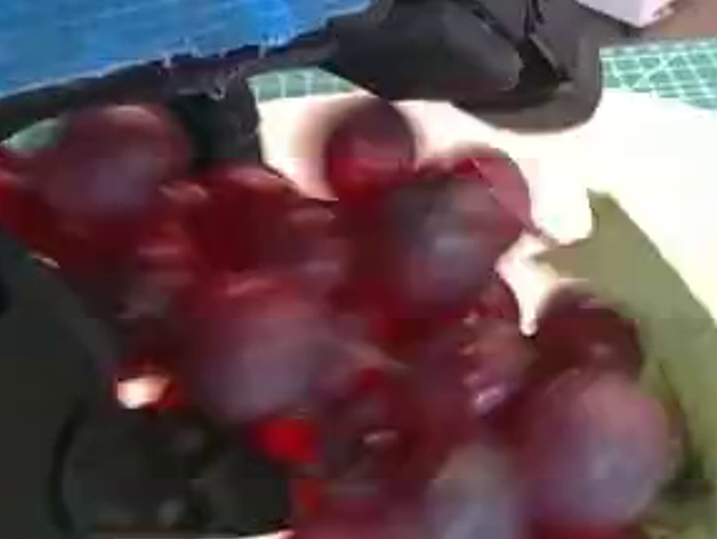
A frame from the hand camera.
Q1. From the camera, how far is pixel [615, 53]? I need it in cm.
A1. 40.2 cm

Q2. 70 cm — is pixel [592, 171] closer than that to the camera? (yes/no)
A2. yes

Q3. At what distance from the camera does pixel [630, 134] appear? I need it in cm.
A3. 27.7 cm

